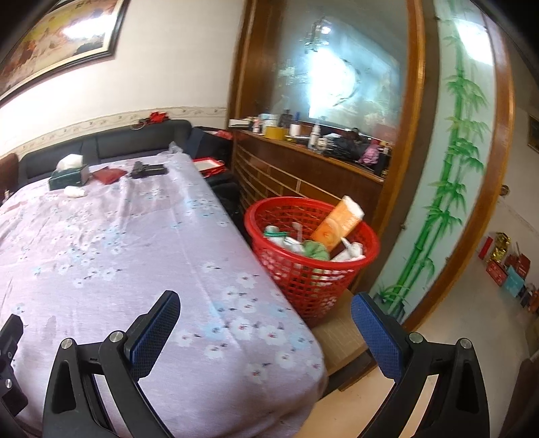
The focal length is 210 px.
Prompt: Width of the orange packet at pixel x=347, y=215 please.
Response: about 4.9 cm

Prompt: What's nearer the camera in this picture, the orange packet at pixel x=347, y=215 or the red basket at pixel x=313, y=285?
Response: the red basket

